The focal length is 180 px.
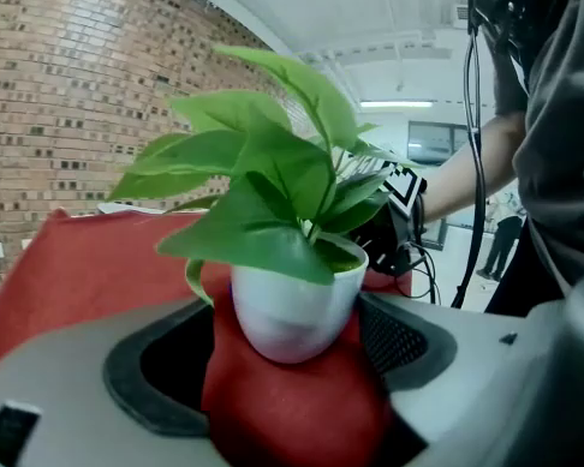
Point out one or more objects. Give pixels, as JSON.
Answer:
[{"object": "white flower pot", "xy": [287, 316]}]

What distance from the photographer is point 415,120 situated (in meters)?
3.423

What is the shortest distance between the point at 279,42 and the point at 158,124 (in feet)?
6.879

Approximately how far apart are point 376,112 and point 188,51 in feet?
14.386

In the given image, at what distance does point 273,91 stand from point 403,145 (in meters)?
3.370

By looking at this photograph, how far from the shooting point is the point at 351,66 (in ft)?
7.092

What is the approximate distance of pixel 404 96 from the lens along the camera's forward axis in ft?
9.534

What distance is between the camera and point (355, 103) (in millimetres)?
3289

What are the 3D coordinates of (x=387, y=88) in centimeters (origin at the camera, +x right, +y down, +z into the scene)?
(200.0, -291.0, 276.7)

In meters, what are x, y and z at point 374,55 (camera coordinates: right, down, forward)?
(1.331, -2.735, 1.908)

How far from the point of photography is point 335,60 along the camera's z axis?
1.989 metres

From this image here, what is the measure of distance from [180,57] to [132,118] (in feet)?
2.276

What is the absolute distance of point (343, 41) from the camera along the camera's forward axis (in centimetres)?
165.7

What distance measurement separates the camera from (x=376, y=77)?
2510 mm

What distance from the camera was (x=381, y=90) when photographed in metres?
2.912
